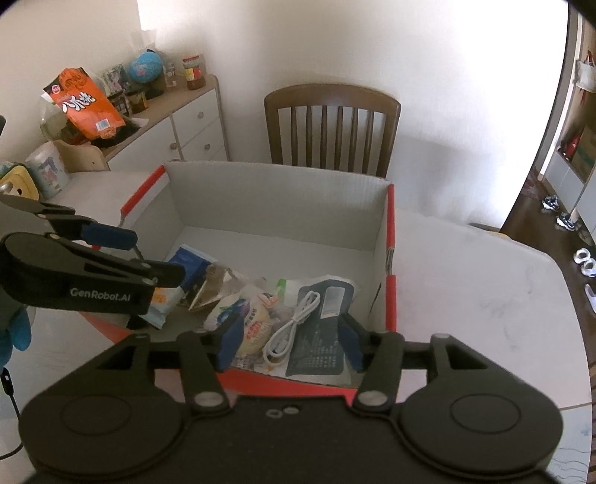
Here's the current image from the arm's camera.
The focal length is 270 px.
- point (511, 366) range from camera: 22.7 cm
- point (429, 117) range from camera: 80.9 cm
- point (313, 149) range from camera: 98.4 cm
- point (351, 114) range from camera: 87.5 cm
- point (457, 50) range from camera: 58.6 cm
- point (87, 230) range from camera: 17.6 cm
